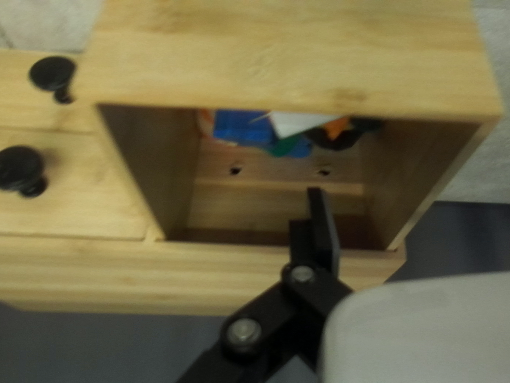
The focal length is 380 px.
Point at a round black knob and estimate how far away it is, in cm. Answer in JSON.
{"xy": [14, 170], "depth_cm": 22.8}
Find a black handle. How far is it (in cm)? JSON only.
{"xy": [52, 71], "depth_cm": 26.4}
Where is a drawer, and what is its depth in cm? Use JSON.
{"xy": [85, 207], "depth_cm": 24.4}
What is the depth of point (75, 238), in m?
0.237
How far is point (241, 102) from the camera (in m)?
0.136
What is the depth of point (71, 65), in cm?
26.8
